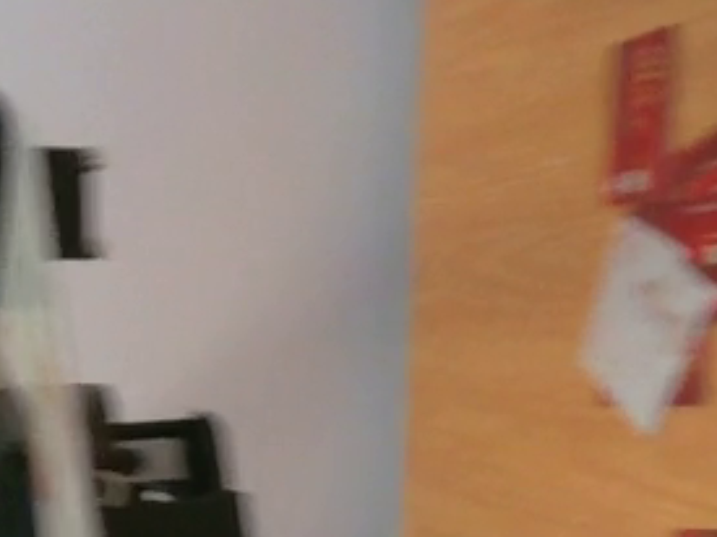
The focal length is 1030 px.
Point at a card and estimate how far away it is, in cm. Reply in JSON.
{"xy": [655, 306], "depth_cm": 51.0}
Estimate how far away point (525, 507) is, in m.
0.63
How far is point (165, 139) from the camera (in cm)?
76.4
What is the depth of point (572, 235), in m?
0.58
